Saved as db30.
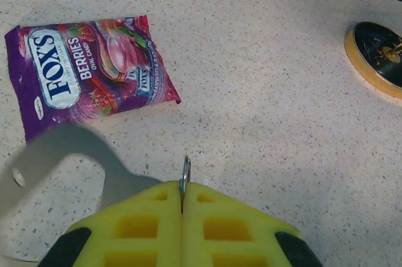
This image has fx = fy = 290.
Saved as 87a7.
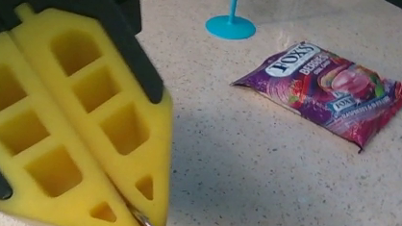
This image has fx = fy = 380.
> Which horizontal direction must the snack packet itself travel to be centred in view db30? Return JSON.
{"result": "right"}
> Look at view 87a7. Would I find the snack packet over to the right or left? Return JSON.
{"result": "right"}
